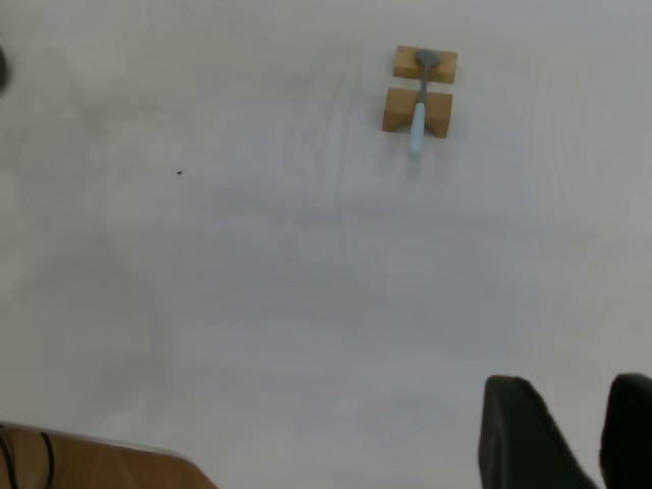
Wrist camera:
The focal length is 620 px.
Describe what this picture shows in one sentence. A spoon with a grey head and a light blue handle rests across two wooden blocks on a pale tabletop, with two black gripper fingers at the lower right.
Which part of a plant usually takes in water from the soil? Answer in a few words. The roots
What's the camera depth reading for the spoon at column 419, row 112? 55.4 cm
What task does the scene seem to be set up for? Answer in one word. Grasping
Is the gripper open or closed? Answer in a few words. It is open
